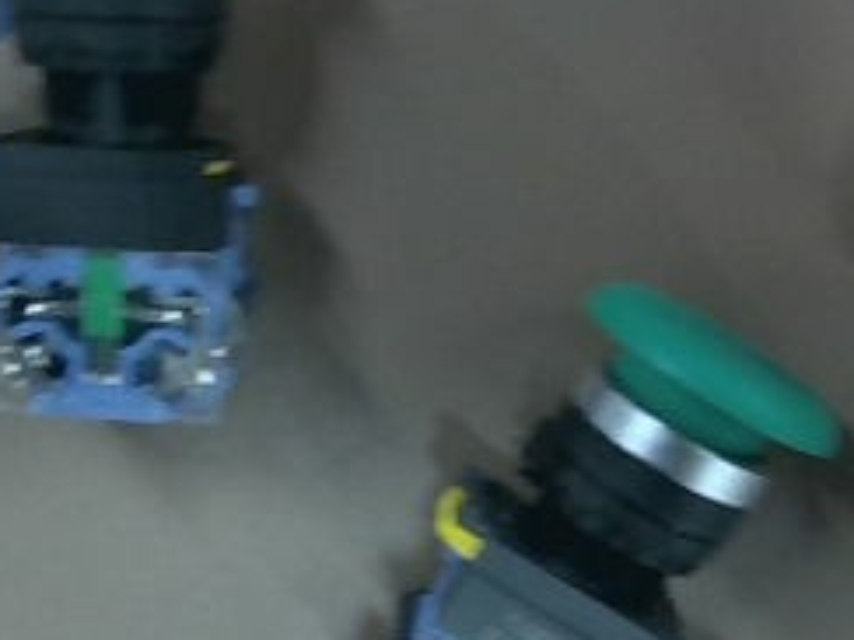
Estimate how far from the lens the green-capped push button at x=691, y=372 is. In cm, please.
20.9 centimeters
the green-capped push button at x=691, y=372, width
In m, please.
0.014 meters
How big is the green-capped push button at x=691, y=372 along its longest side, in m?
0.035 meters
